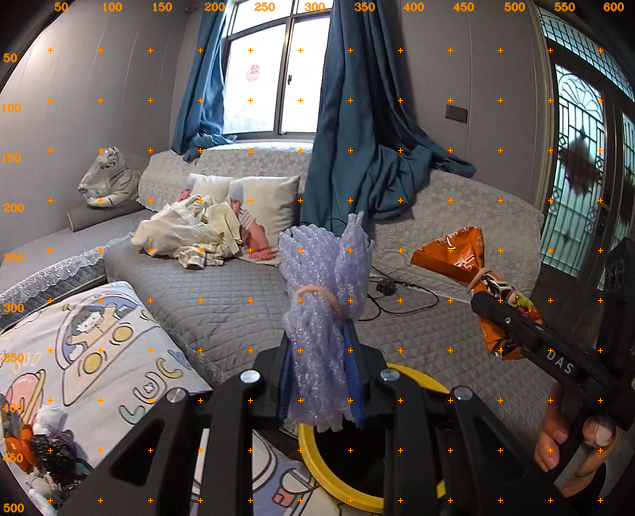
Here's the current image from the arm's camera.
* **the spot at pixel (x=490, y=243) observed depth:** 30.1 inches
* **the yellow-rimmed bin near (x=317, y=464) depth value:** 8.8 inches
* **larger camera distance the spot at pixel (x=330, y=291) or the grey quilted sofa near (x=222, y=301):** the grey quilted sofa near (x=222, y=301)
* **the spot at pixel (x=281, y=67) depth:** 51.4 inches
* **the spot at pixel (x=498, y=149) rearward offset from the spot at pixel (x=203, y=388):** 21.8 inches
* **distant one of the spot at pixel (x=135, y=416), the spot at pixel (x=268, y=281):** the spot at pixel (x=268, y=281)
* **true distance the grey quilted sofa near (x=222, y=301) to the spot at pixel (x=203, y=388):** 16.1 inches
